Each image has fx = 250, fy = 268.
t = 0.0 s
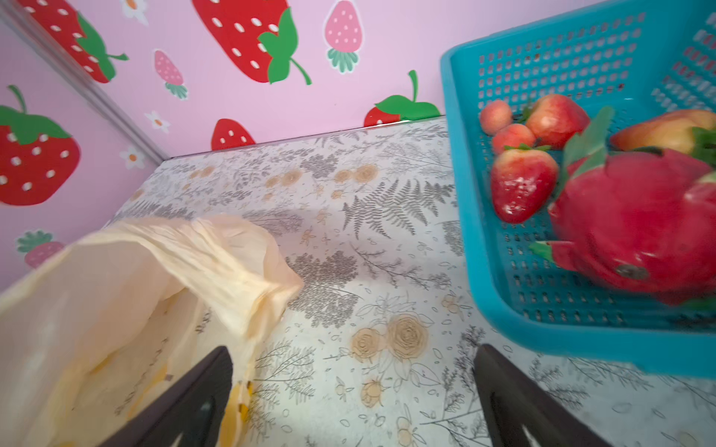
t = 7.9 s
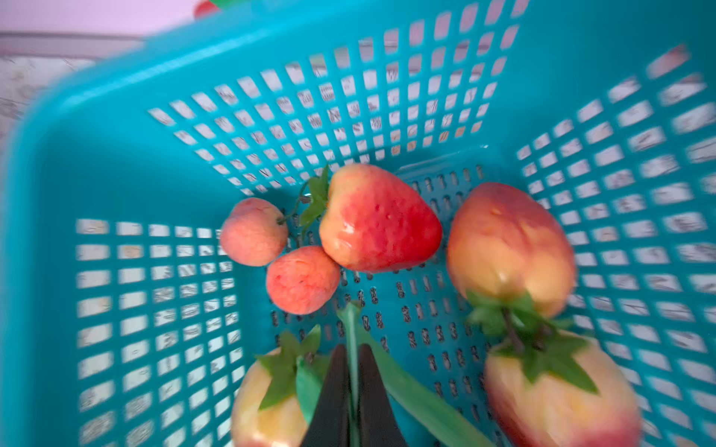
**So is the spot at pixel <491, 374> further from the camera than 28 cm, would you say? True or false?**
False

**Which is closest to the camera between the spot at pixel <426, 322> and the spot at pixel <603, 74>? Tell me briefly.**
the spot at pixel <603, 74>

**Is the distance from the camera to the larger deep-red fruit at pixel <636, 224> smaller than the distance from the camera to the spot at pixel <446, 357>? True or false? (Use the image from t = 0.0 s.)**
True

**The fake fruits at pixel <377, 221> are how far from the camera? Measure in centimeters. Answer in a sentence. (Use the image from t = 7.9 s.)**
The fake fruits at pixel <377, 221> sit about 13.2 cm away.

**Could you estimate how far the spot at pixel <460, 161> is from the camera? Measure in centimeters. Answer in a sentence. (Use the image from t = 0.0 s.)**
It's about 20.7 cm away.

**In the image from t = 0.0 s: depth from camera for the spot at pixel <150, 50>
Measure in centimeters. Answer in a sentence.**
The depth is 51.4 cm.

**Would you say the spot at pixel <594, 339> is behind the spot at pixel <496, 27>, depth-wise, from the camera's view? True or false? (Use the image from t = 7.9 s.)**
True

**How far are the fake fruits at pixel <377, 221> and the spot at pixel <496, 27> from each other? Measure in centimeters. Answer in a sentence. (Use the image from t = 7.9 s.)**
I get 9.4 cm.

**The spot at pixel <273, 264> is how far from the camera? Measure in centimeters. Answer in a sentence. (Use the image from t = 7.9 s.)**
I'd say 14.7 cm.

